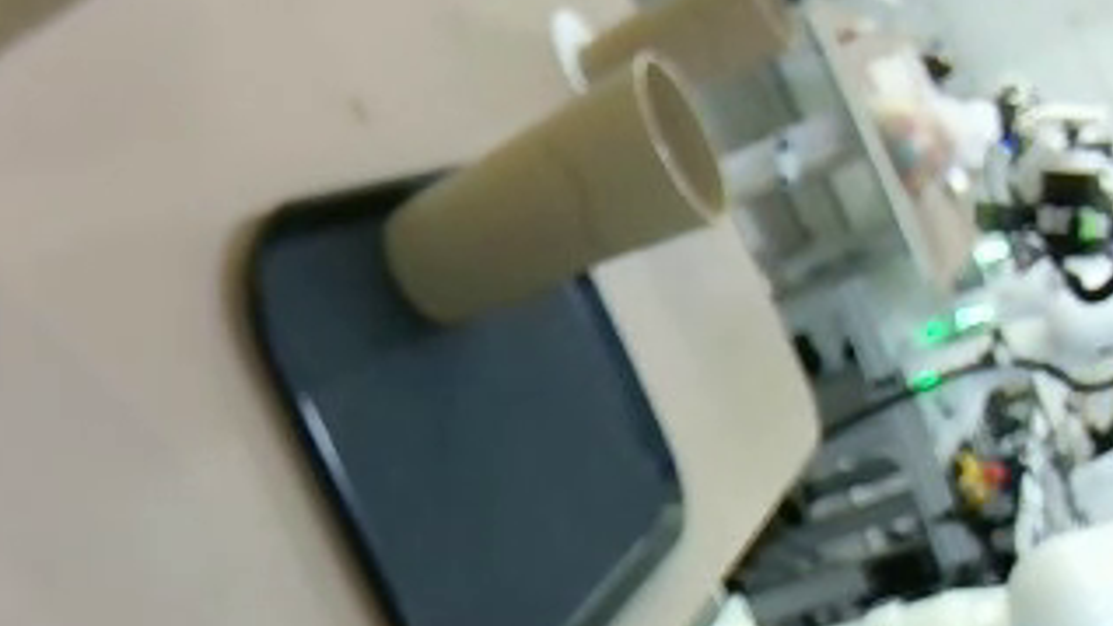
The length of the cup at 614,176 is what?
17.1 centimetres.

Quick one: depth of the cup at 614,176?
55.3 centimetres.

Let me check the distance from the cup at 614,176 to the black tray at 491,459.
17.1 centimetres.

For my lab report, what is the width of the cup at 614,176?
7.1 centimetres.

